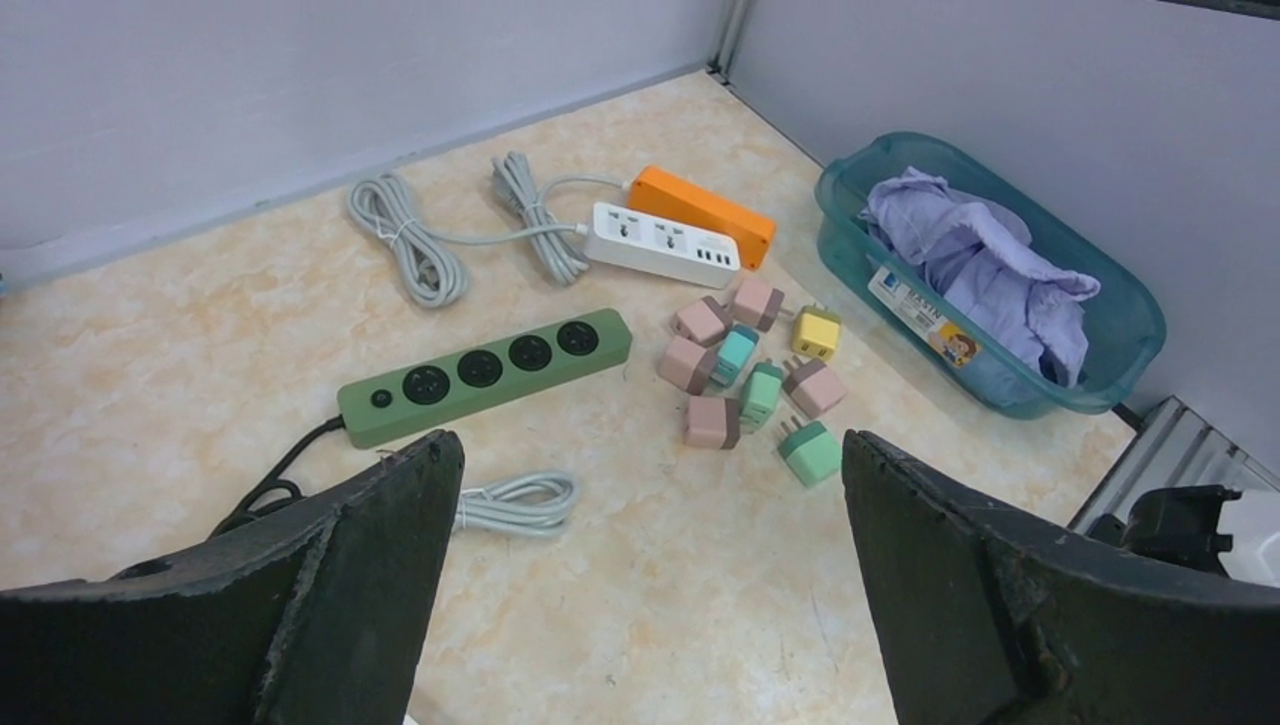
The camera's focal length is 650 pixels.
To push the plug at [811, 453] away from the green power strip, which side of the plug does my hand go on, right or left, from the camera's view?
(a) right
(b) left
b
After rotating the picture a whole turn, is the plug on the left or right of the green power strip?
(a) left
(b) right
b
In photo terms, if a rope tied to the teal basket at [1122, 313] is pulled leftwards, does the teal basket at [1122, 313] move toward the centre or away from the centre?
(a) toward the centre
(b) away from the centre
a
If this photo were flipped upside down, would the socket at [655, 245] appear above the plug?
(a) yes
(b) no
b
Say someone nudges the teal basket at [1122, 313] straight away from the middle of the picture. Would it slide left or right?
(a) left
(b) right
b
